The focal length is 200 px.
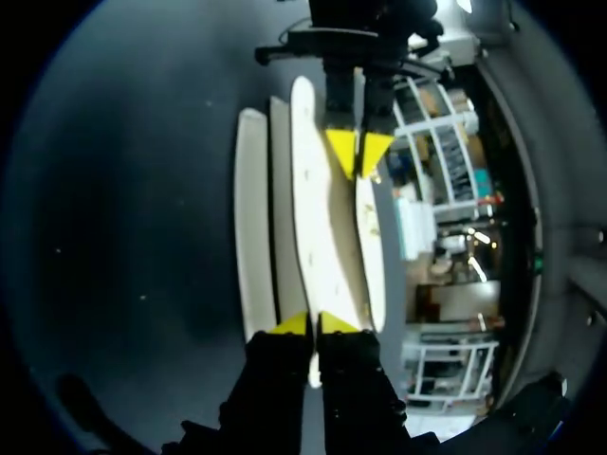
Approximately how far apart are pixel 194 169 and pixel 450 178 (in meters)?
2.795

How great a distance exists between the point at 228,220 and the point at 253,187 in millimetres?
33

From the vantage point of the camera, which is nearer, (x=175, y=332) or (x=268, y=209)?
(x=175, y=332)

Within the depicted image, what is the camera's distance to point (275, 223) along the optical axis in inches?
6.00

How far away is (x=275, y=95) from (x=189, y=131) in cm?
11.3

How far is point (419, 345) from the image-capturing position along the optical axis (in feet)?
8.296

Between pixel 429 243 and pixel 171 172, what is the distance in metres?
1.803

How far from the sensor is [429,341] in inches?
97.46

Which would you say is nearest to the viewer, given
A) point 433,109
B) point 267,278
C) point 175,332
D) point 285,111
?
point 175,332

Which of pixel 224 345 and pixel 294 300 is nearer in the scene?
pixel 224 345

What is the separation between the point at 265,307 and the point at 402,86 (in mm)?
4067

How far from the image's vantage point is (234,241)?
0.407ft

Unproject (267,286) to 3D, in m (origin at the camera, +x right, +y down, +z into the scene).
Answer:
(-0.032, 0.037, 0.139)

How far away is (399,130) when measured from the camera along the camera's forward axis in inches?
95.72

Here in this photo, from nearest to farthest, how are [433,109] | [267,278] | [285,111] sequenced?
[267,278] → [285,111] → [433,109]

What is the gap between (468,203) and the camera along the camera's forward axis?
1.947m

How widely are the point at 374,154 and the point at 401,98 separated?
3955mm

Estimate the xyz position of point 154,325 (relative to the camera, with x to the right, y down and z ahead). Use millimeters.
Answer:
(-82, 47, 72)

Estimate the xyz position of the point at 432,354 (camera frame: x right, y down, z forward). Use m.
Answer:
(2.003, 1.993, 2.482)

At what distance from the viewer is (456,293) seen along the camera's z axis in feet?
10.800

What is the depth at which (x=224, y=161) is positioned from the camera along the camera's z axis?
121 mm

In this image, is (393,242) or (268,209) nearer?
(268,209)

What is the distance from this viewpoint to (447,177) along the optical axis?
6.847 feet
